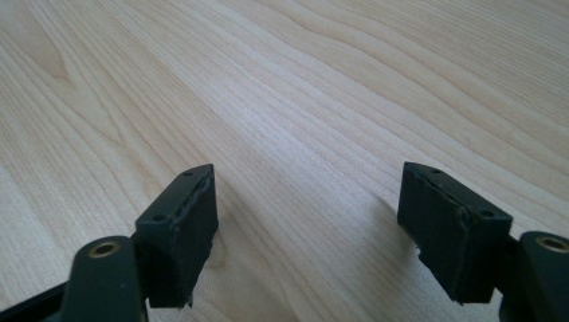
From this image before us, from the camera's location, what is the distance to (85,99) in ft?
0.437

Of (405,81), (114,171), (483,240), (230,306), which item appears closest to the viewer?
(483,240)

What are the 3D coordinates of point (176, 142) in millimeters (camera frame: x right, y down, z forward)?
(-45, -7, 122)

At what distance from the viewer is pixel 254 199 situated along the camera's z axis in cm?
11.0

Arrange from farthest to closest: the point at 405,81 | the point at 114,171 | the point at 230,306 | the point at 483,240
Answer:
the point at 405,81, the point at 114,171, the point at 230,306, the point at 483,240

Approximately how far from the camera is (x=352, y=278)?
0.319ft

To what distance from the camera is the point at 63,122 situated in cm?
12.7

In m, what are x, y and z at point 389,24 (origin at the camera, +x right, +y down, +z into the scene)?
(0.057, -0.074, 0.157)

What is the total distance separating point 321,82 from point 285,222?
6.9 centimetres

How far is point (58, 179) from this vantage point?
0.374 feet

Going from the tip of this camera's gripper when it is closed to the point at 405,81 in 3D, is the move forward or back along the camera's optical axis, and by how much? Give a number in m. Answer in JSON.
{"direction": "forward", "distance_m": 0.026}

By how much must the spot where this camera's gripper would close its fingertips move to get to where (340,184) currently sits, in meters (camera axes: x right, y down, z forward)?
(0.013, 0.003, 0.001)

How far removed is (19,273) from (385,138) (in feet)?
0.467

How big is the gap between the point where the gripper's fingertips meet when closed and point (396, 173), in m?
0.036

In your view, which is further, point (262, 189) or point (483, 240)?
point (262, 189)

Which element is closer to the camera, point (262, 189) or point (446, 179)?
point (446, 179)

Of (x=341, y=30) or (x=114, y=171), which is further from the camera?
(x=341, y=30)

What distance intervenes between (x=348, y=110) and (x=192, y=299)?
9.6 centimetres

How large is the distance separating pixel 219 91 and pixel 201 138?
0.086 feet

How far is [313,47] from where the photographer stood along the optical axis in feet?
0.490

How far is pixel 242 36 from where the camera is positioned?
6.02 inches

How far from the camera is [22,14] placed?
162 millimetres

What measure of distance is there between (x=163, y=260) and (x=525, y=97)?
0.163 m

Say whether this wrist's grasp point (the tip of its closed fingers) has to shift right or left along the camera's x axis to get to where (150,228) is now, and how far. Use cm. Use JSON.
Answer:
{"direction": "left", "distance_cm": 3.6}

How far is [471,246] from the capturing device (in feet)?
0.203

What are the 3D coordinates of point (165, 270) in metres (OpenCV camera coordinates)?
(-0.026, 0.024, 0.063)

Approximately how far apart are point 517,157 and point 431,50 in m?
0.066
